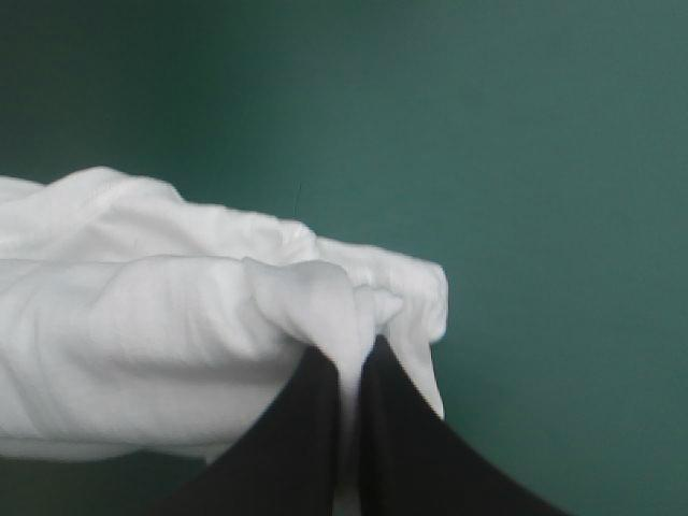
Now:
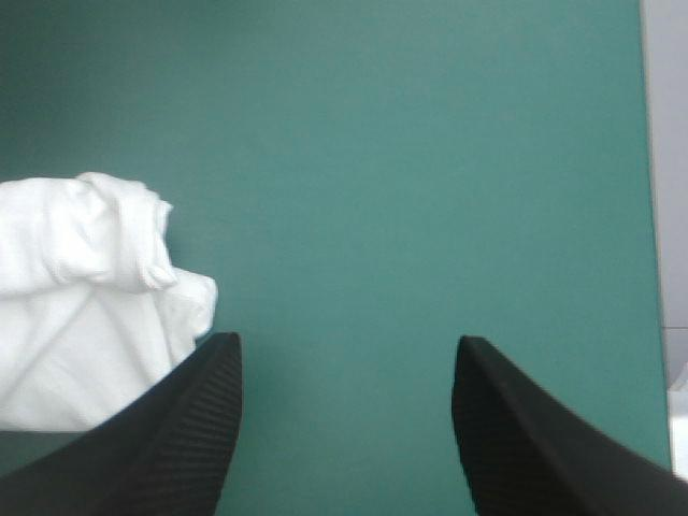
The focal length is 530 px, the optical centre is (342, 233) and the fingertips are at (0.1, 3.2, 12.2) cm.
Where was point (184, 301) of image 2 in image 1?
[414, 297]
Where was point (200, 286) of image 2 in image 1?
[430, 277]
